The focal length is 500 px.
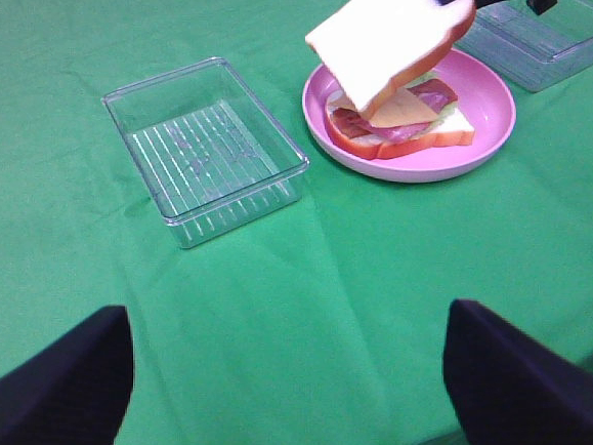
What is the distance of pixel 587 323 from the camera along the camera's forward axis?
1.279ft

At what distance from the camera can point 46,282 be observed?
420 millimetres

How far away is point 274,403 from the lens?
0.35 m

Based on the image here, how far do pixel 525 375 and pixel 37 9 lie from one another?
80.5 centimetres

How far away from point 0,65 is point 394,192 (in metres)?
0.51

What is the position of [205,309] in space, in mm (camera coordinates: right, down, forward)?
(-72, 68, 401)

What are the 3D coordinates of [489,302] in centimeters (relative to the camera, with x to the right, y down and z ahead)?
(15.0, 6.2, 40.1)

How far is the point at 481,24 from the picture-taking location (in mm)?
583

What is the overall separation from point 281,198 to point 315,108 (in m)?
0.12

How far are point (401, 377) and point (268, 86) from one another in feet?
1.18

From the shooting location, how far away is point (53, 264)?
43.1 centimetres

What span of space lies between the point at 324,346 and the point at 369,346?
1.31 inches

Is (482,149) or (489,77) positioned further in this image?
(489,77)

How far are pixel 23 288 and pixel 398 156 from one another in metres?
0.35

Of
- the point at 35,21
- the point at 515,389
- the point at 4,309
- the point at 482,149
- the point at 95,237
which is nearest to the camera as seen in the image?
the point at 515,389

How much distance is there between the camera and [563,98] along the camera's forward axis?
55.3 cm

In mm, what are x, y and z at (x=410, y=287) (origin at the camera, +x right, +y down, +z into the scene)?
(91, 52, 411)

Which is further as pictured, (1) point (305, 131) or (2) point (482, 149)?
(1) point (305, 131)

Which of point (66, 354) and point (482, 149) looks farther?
point (482, 149)

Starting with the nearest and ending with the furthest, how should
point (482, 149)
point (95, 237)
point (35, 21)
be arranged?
1. point (95, 237)
2. point (482, 149)
3. point (35, 21)

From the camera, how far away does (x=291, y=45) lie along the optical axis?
0.63 metres

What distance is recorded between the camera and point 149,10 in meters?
0.69

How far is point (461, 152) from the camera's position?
50.0cm
